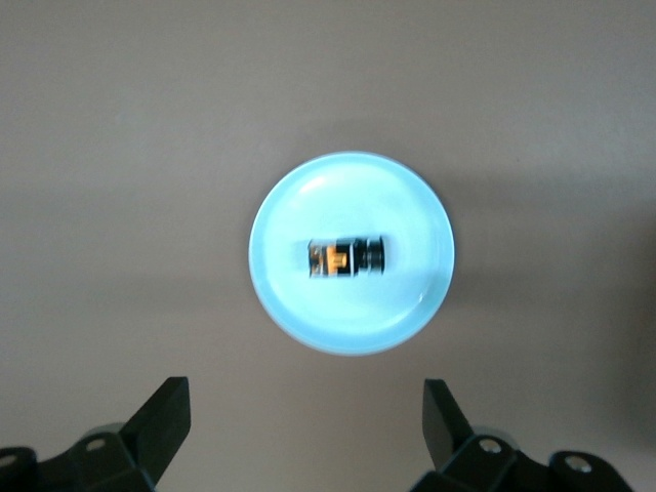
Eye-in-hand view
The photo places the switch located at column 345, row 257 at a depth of 0.340 m.
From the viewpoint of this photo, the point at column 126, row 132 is 0.370 m away.
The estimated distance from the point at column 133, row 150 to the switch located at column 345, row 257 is 0.225 m.
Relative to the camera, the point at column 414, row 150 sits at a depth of 0.356 m.
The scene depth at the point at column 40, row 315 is 0.411 m.
